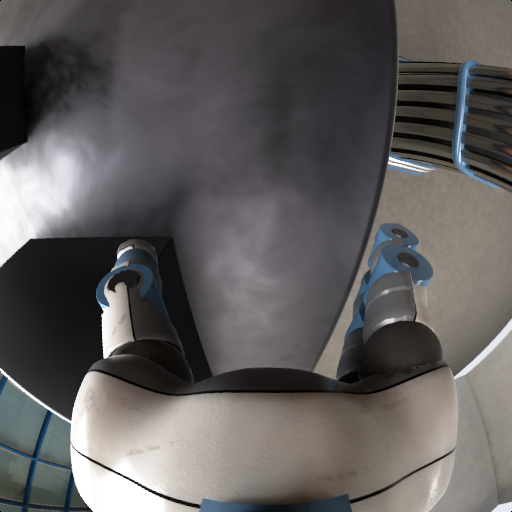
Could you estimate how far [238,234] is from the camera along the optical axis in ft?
0.585

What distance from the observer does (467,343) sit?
6.835ft

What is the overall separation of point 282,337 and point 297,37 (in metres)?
0.301

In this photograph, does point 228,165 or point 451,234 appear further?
point 451,234

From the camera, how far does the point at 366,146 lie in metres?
0.131

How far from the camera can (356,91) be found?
108 millimetres

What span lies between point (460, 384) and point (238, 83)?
6969mm

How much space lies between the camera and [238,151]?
13.9 cm

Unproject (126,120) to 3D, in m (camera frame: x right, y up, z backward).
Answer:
(-0.098, 0.103, -0.122)

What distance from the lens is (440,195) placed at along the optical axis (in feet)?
3.066

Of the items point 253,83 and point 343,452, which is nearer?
point 343,452

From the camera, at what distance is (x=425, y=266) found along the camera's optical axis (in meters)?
0.064

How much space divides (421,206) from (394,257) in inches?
52.36

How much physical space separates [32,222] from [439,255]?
6.228ft

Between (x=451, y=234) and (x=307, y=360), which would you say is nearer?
(x=307, y=360)

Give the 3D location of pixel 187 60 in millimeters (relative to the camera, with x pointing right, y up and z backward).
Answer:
(-46, 132, -99)

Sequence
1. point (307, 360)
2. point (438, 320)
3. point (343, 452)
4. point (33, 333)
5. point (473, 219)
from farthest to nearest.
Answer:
1. point (438, 320)
2. point (473, 219)
3. point (307, 360)
4. point (33, 333)
5. point (343, 452)

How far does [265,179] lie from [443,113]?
57.4 cm

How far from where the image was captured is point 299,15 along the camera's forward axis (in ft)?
0.254

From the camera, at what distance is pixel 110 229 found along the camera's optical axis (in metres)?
0.177

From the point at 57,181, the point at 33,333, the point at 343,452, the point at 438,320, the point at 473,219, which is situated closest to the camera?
the point at 343,452

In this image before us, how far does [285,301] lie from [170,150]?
177 mm

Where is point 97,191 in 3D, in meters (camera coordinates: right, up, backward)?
(-0.143, 0.058, -0.155)
